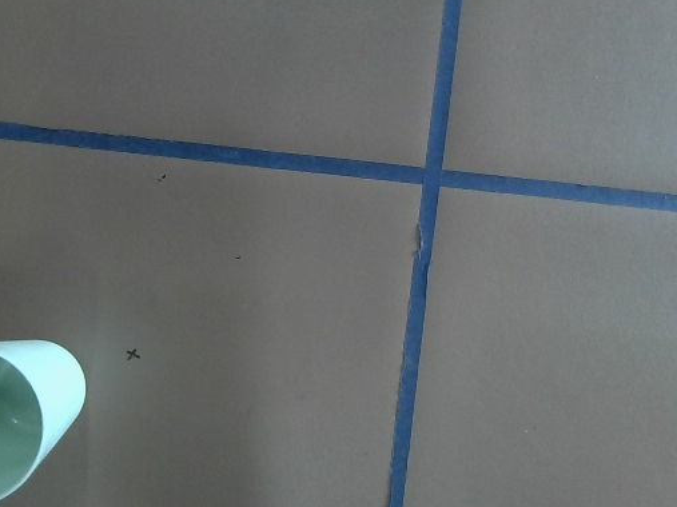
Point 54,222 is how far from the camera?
It's about 358 mm away.
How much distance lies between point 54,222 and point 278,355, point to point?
approx 154 mm
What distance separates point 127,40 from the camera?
Roughly 359 mm from the viewpoint.
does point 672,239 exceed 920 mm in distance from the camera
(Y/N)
N
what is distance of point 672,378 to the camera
Depth: 377 mm.
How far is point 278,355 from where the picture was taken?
I'd estimate 366 mm.
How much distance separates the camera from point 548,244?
I'd say 372 mm.
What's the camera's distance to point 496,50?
369 mm from the camera.
